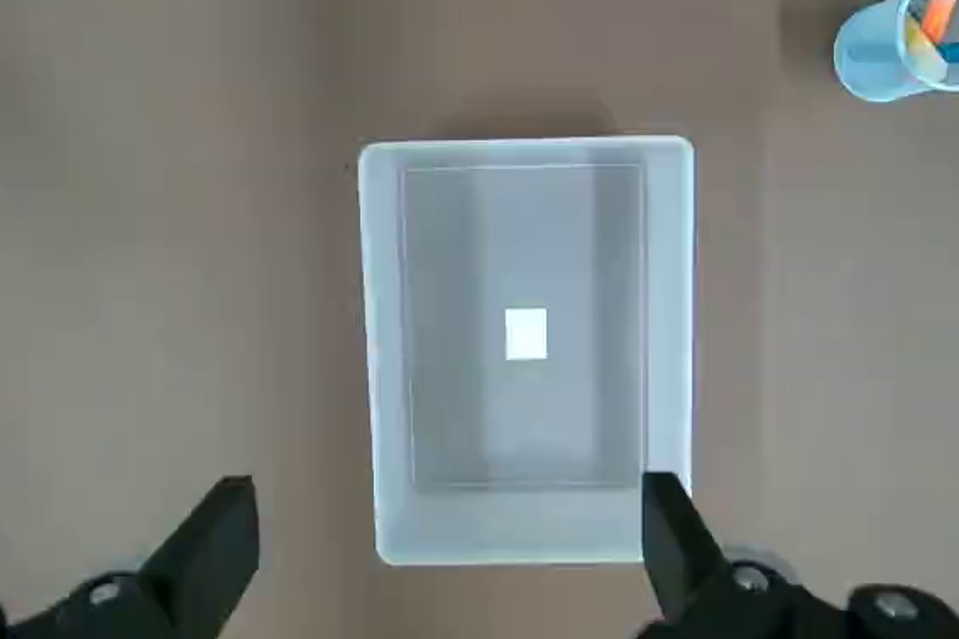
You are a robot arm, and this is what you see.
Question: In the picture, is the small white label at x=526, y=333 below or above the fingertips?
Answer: Above

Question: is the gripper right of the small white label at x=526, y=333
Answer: No

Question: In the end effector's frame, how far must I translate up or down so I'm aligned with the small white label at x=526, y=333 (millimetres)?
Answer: Down 69 millimetres

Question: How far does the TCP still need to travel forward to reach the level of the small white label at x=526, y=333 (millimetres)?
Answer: 415 millimetres

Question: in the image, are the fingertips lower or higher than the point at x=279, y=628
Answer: Higher

